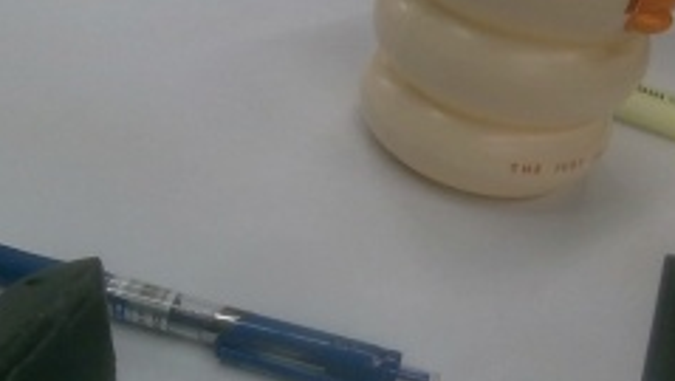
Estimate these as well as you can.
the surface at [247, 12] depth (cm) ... 33.7
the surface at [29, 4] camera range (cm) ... 31.0
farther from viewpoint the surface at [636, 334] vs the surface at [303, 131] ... surface at [303, 131]
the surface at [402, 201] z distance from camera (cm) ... 23.2
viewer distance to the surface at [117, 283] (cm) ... 17.0
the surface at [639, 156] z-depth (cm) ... 28.2
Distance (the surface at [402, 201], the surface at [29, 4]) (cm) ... 21.8
